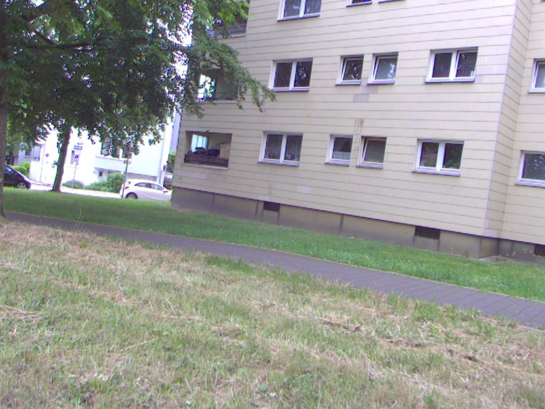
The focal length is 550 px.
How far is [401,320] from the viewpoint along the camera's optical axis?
639 cm

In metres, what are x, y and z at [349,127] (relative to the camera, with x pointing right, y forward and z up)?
(2.58, 18.60, 2.50)

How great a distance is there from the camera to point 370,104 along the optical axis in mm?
18174

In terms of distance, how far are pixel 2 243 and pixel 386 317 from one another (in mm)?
5128

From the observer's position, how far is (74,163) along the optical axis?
48.1 meters

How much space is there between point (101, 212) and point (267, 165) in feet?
21.6

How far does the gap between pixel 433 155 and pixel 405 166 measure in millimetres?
996

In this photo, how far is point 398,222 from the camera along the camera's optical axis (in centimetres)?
1727

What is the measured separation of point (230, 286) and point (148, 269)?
107cm

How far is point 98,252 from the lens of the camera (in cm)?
763

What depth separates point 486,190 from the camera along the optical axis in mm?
15651

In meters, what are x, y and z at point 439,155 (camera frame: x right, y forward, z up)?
(5.02, 16.71, 1.41)

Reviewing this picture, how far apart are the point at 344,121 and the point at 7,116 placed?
1176cm

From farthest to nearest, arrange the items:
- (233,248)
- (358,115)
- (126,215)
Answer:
(358,115) → (126,215) → (233,248)

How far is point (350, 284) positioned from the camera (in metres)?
8.32

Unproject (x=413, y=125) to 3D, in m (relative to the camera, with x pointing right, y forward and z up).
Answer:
(4.34, 17.16, 2.34)

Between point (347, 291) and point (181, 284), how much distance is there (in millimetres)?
2596

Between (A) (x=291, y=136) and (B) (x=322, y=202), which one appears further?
(A) (x=291, y=136)

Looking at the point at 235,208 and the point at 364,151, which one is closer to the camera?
the point at 364,151

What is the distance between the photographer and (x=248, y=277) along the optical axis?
7.57 m

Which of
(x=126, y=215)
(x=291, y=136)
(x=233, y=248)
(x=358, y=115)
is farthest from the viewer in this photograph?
(x=291, y=136)

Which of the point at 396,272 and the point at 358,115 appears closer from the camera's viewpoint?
the point at 396,272

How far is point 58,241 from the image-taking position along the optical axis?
8264 millimetres
